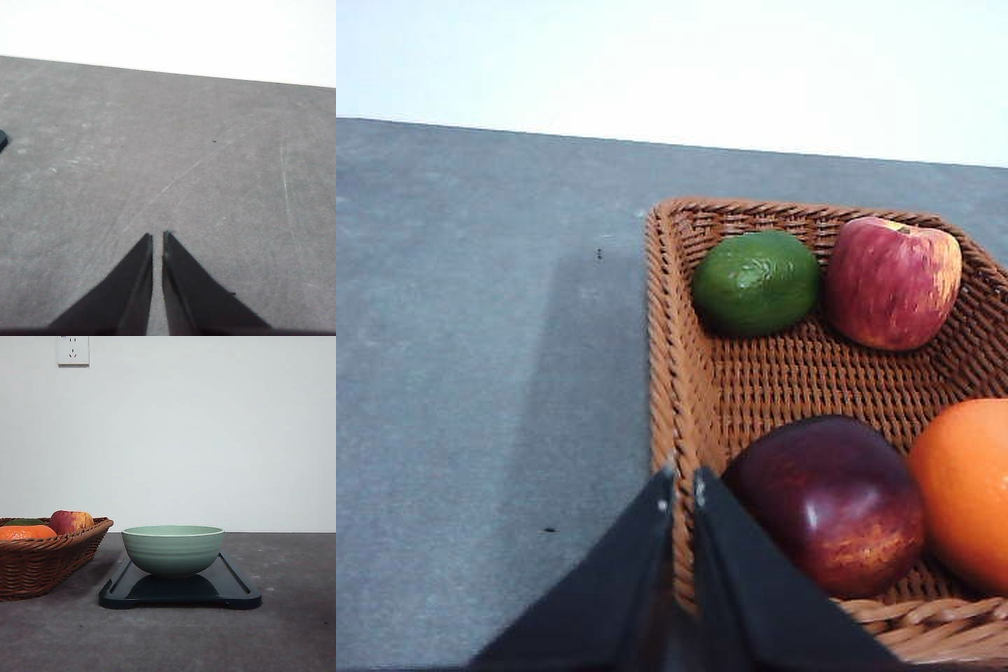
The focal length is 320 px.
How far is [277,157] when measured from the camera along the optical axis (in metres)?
0.434

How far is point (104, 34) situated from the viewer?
651mm

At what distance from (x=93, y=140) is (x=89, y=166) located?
63 millimetres

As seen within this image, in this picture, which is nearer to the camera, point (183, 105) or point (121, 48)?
point (183, 105)

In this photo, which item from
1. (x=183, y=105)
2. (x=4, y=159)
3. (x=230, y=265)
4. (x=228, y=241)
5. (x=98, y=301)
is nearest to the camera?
(x=98, y=301)

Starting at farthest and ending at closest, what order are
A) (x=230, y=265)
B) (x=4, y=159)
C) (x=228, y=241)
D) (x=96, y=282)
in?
(x=4, y=159), (x=228, y=241), (x=230, y=265), (x=96, y=282)

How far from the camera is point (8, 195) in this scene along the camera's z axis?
0.317 metres

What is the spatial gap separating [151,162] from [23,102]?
0.256 m

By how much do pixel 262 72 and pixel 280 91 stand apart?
63 mm

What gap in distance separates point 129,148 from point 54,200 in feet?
0.435

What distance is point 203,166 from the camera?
398 mm

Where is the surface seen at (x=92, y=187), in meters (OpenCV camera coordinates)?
(-0.082, 0.022, 0.341)

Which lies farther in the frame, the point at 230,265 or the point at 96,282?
the point at 230,265

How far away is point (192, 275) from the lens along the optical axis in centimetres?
9.0

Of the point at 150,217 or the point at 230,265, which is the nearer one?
the point at 230,265

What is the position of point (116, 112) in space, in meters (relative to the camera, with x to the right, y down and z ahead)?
(-0.082, -0.088, 0.504)

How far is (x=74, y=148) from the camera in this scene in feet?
1.321

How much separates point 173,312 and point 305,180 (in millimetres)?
343

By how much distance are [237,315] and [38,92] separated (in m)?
0.549

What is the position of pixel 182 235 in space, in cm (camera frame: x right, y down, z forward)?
(1.3, 6.3, 29.7)

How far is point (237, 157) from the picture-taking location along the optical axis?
1.390 ft

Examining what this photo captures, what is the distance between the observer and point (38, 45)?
0.670 m

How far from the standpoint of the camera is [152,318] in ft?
0.745
